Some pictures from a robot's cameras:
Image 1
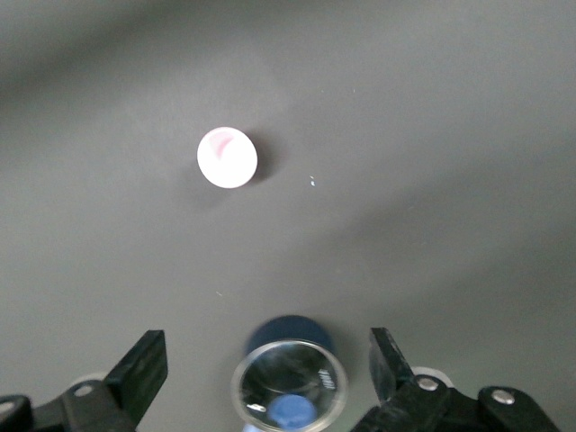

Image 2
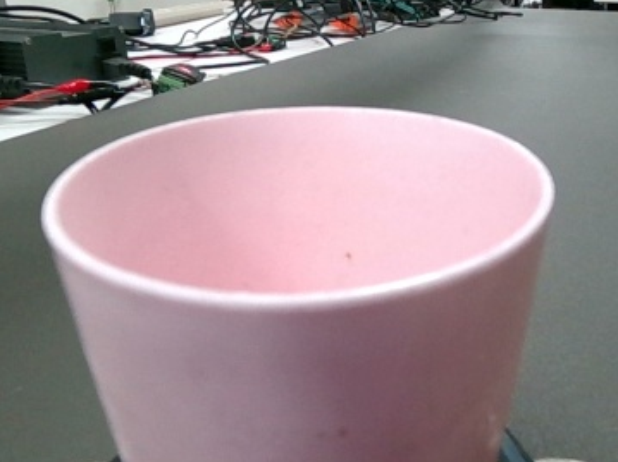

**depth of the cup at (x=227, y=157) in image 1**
0.485 m

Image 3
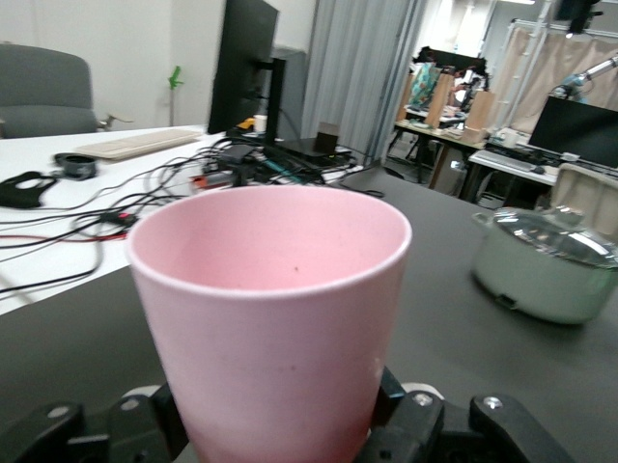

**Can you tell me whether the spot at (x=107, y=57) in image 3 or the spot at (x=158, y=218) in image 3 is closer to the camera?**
the spot at (x=158, y=218) in image 3

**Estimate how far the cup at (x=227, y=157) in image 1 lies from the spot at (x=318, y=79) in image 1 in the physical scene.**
0.177 m

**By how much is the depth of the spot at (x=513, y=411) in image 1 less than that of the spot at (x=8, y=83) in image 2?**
0.479 m

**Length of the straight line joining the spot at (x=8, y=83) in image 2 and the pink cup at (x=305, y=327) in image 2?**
0.569 m

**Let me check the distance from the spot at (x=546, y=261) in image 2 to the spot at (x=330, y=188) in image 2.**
0.154 m

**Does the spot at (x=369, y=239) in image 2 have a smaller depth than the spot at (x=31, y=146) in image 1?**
yes

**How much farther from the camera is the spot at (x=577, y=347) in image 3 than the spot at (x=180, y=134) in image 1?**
0.110 m

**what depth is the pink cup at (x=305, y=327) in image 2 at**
0.075 m

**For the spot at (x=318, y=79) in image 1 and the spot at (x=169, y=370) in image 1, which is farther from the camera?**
the spot at (x=169, y=370) in image 1

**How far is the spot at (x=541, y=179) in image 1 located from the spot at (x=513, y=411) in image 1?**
0.597 m

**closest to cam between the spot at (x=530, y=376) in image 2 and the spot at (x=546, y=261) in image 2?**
the spot at (x=530, y=376) in image 2

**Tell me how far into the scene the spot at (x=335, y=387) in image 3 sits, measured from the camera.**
0.086 m

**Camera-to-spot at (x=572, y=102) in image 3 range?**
2.224 m

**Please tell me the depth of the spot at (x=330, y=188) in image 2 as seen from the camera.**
0.138 m

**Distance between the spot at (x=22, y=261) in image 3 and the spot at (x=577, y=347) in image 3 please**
0.905 m

